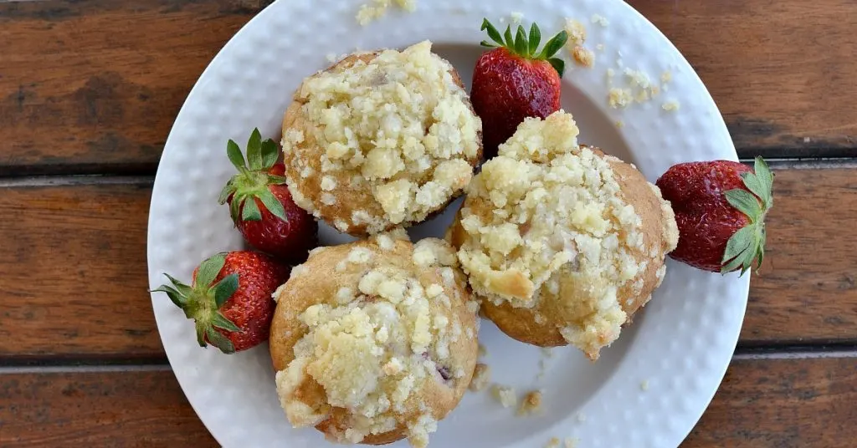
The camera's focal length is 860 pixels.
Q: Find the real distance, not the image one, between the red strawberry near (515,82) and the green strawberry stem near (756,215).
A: 100 mm
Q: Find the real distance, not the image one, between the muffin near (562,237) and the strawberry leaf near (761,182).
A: 83 mm
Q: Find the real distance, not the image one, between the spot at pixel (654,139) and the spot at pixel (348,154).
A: 127 mm
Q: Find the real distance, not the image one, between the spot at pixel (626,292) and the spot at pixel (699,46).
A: 130 mm
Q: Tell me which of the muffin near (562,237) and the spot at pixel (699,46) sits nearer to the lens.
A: The muffin near (562,237)
